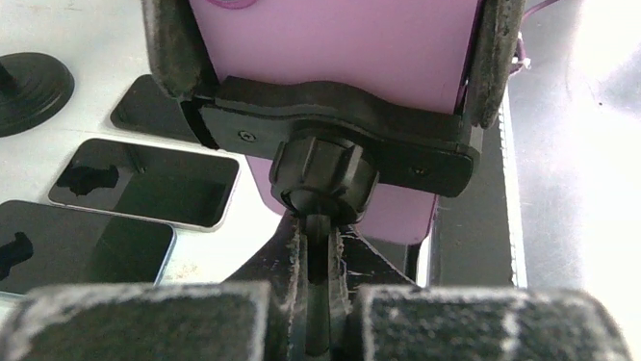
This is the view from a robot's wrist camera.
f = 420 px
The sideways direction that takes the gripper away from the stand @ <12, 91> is right.
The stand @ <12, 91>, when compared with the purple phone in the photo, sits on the left.
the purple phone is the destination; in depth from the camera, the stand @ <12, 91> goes closer
